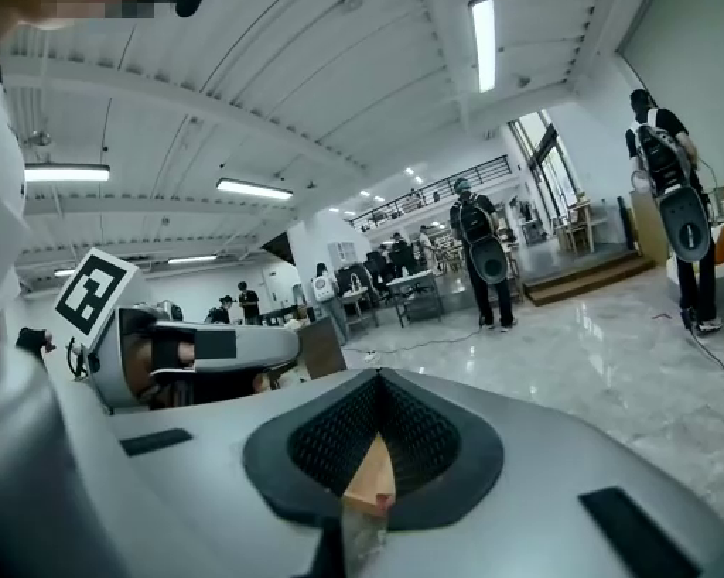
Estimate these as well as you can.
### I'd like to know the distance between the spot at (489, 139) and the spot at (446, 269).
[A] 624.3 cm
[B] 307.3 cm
[B] 307.3 cm

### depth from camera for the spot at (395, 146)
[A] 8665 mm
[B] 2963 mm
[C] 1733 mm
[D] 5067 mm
[B] 2963 mm

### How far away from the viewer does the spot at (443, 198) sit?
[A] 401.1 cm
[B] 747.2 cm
[A] 401.1 cm

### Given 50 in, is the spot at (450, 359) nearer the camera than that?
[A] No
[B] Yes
[A] No

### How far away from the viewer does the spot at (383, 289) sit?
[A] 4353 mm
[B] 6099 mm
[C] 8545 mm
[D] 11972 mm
[A] 4353 mm

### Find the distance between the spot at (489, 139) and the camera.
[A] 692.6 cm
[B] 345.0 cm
[B] 345.0 cm

